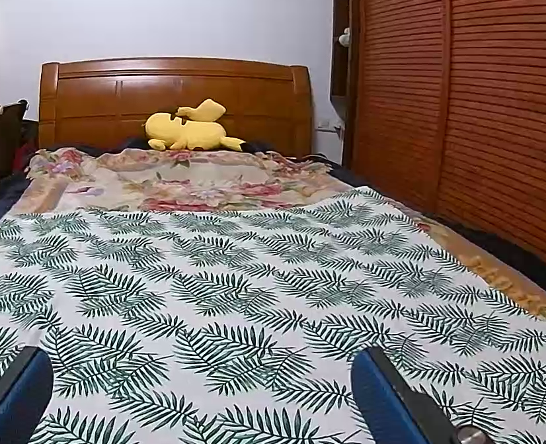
Operator: What depth does the camera see point (149, 104) at? Reply in plain English.
Robot: Roughly 1.82 m from the viewpoint.
Operator: Going by depth from the camera, is point (434, 99) the nearer one relative to point (35, 272)? (Y/N)
Robot: N
Operator: Could you estimate how far point (25, 171) is from the camera? Reply in plain English.
Robot: Close to 1.36 m.
Operator: Please tell me the depth of point (69, 171) as seen from the camera. Reply in plain English.
Robot: Roughly 1.41 m from the viewpoint.
